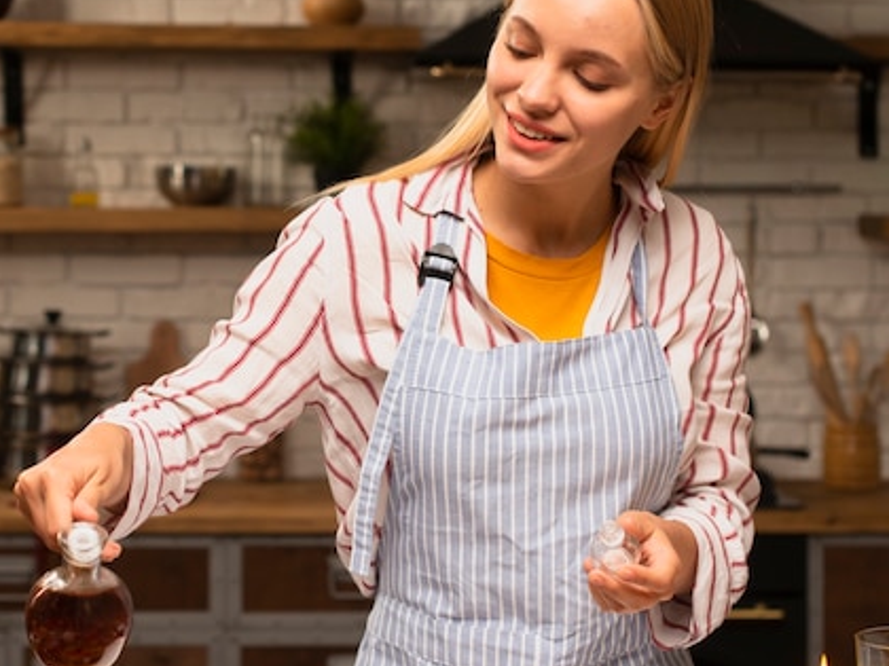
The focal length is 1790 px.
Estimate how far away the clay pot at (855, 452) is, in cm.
444.9
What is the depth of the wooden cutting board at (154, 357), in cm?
454.3
